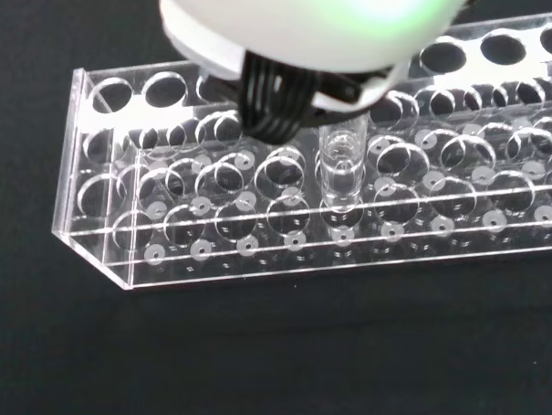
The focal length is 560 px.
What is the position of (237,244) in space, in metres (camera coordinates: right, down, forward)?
(-0.019, 0.018, 0.273)

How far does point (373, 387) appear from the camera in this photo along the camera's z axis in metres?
0.25

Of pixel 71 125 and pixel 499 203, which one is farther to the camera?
pixel 499 203

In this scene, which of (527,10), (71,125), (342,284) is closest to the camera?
(71,125)

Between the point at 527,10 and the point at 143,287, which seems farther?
the point at 527,10

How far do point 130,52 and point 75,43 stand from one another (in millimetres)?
39

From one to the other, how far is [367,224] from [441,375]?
76mm

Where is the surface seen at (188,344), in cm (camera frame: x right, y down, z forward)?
(-4.2, 6.5, 26.6)

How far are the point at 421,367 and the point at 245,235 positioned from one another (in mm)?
101

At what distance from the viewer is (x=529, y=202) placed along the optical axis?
268 millimetres

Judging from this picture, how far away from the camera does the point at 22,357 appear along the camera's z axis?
0.27 m

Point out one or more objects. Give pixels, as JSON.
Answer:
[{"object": "test tube", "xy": [342, 166]}]

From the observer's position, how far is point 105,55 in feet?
1.14

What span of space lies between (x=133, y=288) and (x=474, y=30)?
0.649 ft

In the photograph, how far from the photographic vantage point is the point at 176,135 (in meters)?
0.29

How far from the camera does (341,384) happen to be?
9.87 inches

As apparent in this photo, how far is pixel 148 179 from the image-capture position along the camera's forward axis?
28.0cm

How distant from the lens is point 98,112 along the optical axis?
250 mm
